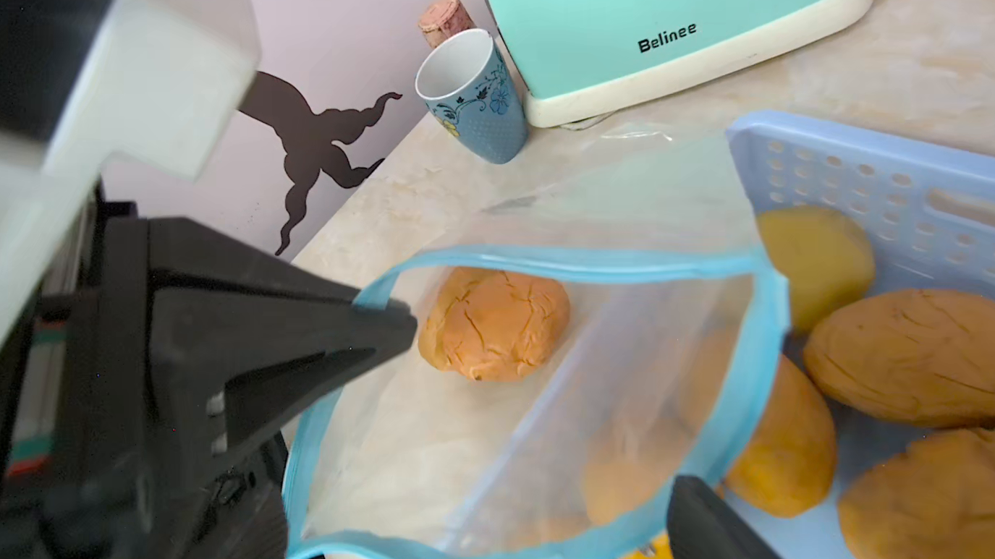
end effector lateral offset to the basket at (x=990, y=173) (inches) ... 8.8 to the right
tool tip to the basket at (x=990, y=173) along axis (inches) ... 5.6
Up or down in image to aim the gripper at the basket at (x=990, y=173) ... up
